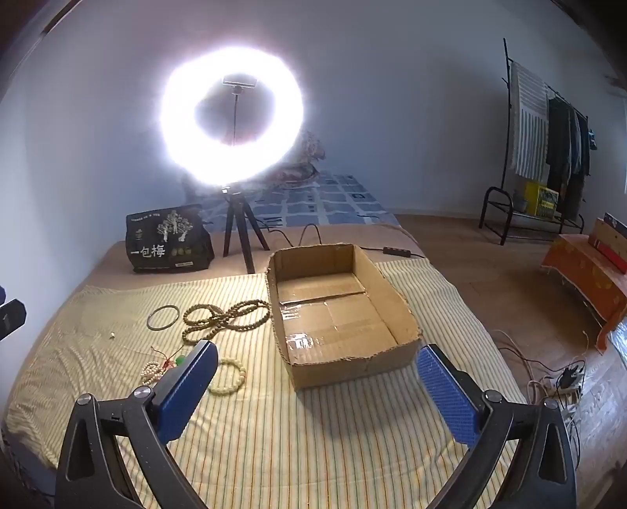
Depth of pixel <200, 275> from the viewer (cm)? Format: JSON
Answer:
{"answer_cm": 51.0}
depth from camera for pixel <155, 350>
Report lengths in cm. Format: JSON
Answer:
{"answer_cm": 31.2}
Where along the depth axis is pixel <359, 103>, counting from the camera (cm)? Format: JSON
Answer:
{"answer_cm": 140.6}
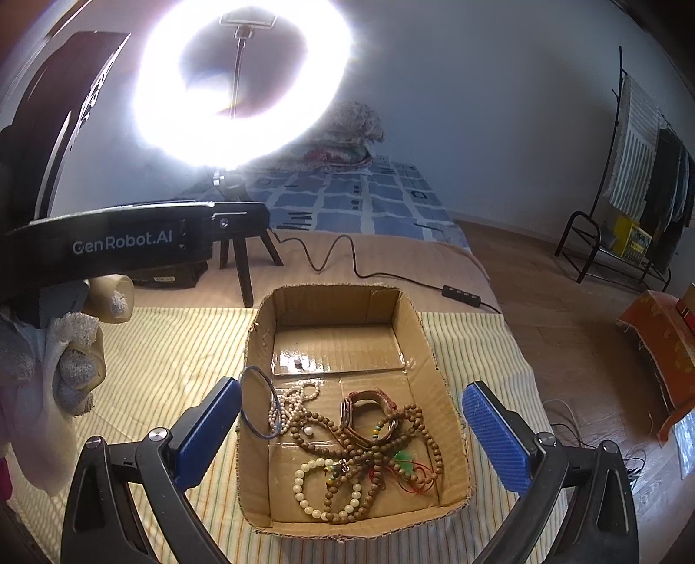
Depth of pixel <381, 493> from the viewer (cm)? Format: JSON
Answer:
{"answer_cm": 19.5}
depth from camera for pixel <226, 235>
Report lengths in cm. Format: JSON
Answer:
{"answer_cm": 11.6}
Where along the depth axis is pixel <139, 388>, counting from the camera (cm)? Format: JSON
Answer:
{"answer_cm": 24.5}
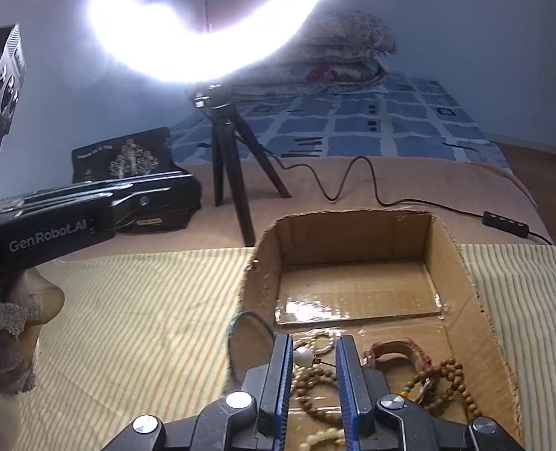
Depth of pixel <83, 267> from the viewer (cm)? Format: JSON
Answer:
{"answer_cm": 41.0}
depth from camera for pixel <410, 46>
Report lengths in cm. Format: JSON
Answer:
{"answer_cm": 123.3}
Where along the depth axis is pixel <74, 374>, counting from the camera (cm)? Format: JSON
Answer:
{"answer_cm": 25.8}
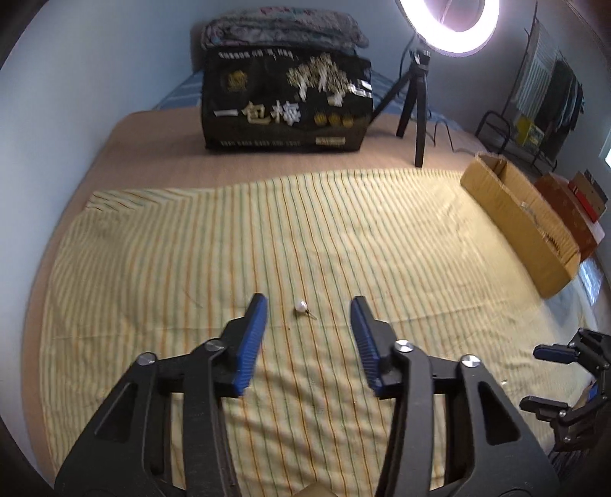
Depth of pixel <457, 229> from the viewer (cm)? Format: JSON
Answer:
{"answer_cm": 26.2}
depth from camera for pixel <416, 239>
Report lengths in cm. Format: JSON
Answer:
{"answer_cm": 23.9}
Where along the depth axis is pixel <454, 315>, counting from the camera (cm)? Format: JSON
Answer:
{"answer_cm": 18.4}
